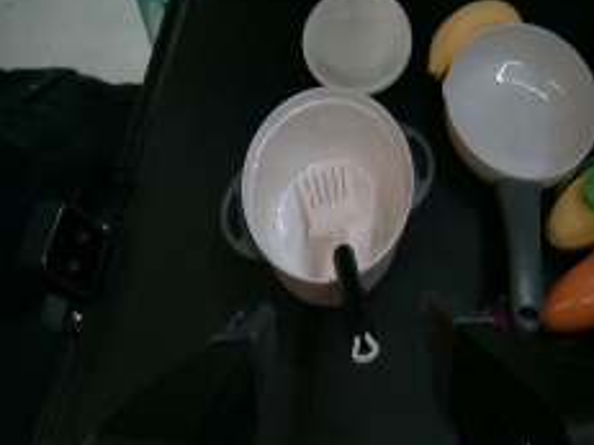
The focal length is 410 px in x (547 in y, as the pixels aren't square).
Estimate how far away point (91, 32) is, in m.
1.289
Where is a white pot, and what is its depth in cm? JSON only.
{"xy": [291, 147], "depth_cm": 31.3}
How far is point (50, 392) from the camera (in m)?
0.294
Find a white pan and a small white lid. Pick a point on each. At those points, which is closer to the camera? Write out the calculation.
White pan: pixel (523, 101), depth: about 35.1 cm
Small white lid: pixel (358, 37), depth: about 39.7 cm
Compare the depths: 35.1 < 39.7
Closer: white pan
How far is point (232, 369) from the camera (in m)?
0.097
